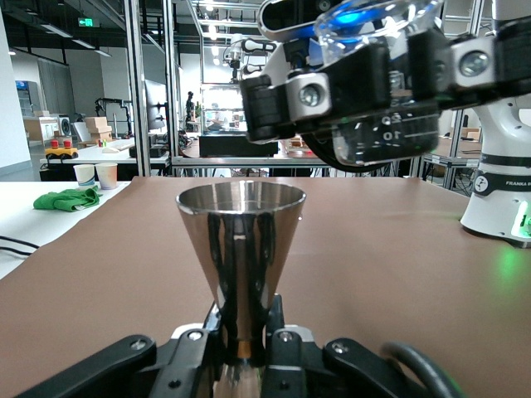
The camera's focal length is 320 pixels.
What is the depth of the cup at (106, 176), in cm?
114.5
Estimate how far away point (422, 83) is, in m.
0.139
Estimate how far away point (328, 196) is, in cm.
106.7
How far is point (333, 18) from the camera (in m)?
0.172
